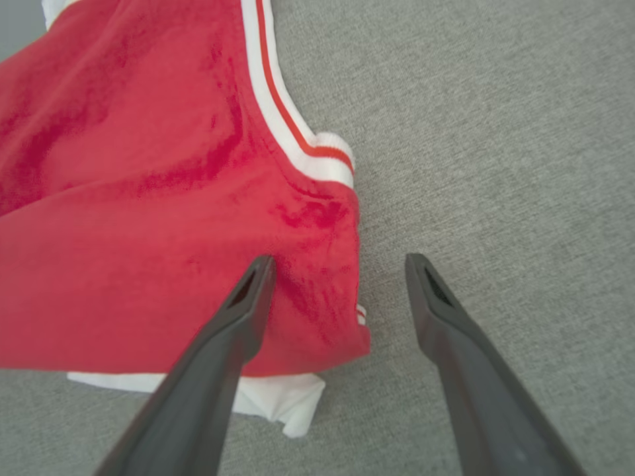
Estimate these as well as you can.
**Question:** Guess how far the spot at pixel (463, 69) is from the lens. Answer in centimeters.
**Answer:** 13.7 centimeters

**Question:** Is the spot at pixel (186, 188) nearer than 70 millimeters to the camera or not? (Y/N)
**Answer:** N

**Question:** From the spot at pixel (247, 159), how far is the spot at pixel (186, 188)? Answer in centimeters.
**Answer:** 3.0 centimeters

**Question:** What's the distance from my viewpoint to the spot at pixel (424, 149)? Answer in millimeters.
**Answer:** 132 millimeters

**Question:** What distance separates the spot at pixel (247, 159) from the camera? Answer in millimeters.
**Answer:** 147 millimeters

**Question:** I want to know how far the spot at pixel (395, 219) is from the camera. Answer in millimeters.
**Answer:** 129 millimeters

